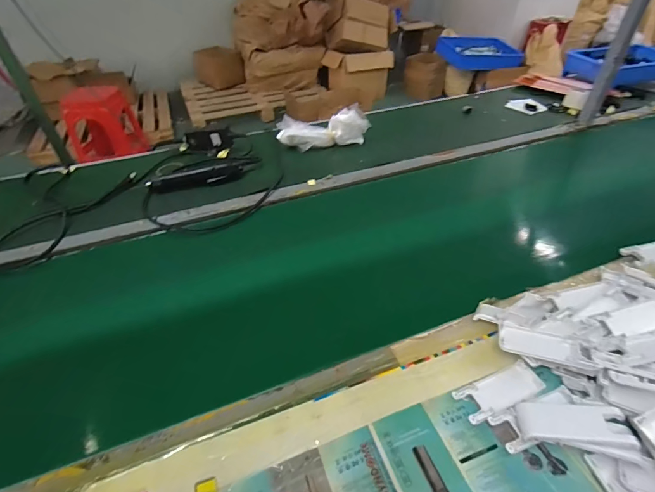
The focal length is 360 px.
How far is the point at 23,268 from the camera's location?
2.121 feet

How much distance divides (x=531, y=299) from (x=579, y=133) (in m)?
0.74

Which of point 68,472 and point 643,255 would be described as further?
point 643,255

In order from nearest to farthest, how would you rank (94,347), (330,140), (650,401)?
(650,401) → (94,347) → (330,140)

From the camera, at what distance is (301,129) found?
93.8 centimetres

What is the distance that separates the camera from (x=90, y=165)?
2.946 feet

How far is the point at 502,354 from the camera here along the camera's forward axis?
0.46 metres

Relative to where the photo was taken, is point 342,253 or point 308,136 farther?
point 308,136

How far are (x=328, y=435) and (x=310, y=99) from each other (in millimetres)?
2515

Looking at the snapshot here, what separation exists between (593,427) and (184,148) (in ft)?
3.21

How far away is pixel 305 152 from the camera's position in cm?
92.1

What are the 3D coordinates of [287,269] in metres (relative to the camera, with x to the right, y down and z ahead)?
(-0.073, 0.044, 0.660)

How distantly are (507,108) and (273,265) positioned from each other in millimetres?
910

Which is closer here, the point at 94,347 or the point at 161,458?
the point at 161,458

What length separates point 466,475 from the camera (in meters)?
0.36

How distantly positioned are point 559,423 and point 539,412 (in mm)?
20

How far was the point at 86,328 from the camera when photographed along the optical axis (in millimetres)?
567

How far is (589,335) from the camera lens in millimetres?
434

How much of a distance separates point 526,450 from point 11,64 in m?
1.66

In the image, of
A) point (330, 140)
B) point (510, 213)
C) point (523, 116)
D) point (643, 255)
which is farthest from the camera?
point (523, 116)

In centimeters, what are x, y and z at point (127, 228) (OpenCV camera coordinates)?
(-38.8, -3.4, 69.5)

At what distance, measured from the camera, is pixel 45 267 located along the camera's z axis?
0.65 meters

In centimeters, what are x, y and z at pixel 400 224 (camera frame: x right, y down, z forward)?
(15.0, -4.5, 73.9)
